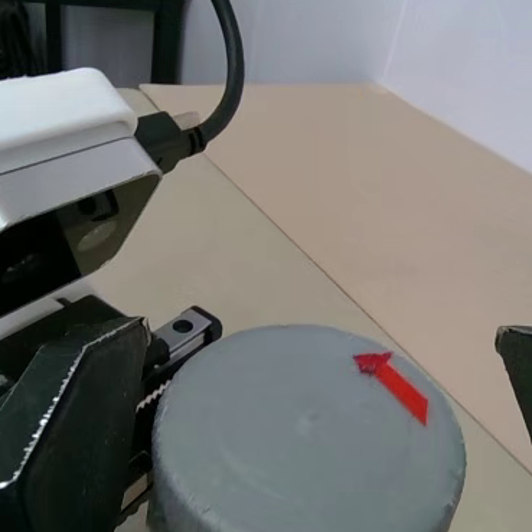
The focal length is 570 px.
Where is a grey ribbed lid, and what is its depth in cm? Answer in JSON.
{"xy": [294, 463], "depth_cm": 8.1}
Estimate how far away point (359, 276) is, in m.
0.44
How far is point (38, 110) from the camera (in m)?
0.11
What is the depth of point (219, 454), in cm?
8.2
